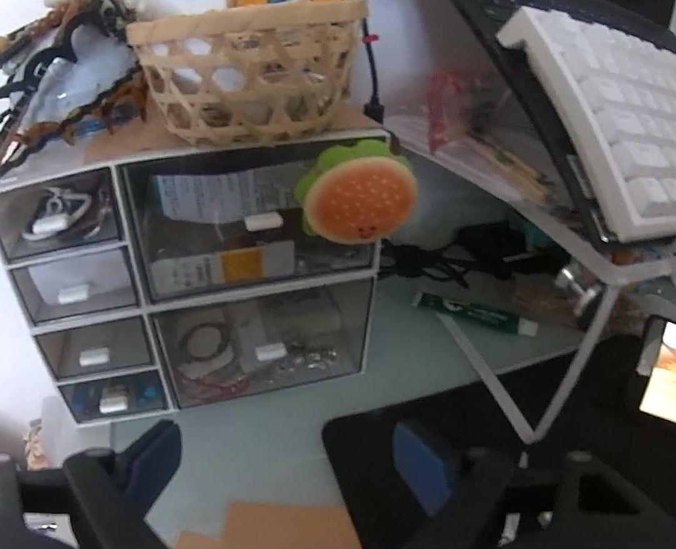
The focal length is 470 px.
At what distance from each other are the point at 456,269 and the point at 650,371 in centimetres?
20.9

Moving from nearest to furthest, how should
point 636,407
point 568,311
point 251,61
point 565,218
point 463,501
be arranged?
point 463,501 → point 251,61 → point 565,218 → point 636,407 → point 568,311

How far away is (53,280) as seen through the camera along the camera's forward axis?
21.8 cm

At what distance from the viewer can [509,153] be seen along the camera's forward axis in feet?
0.938

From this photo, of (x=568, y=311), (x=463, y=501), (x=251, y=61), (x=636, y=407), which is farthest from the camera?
(x=568, y=311)

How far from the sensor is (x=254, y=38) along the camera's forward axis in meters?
0.165

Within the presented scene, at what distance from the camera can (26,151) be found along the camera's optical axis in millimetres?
194

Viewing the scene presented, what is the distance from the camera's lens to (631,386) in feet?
0.970

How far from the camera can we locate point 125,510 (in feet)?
0.211

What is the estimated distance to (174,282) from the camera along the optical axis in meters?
0.250

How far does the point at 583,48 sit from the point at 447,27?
0.644ft

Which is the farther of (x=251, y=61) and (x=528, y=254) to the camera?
(x=528, y=254)

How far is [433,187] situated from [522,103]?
0.784 ft

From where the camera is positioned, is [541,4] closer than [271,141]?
No

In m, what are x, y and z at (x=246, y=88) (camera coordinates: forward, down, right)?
(0.180, -0.079, -0.037)

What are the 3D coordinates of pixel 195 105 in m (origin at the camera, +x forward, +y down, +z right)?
(0.185, -0.075, -0.060)

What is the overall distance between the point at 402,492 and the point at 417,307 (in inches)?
7.21

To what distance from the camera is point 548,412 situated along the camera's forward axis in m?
0.263

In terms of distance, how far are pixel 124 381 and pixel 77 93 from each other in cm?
18.2

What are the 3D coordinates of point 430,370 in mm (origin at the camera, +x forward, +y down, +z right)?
(345, 72, 72)

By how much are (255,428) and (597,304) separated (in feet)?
0.739

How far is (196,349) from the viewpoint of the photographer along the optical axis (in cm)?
27.6

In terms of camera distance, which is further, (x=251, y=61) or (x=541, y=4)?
(x=541, y=4)
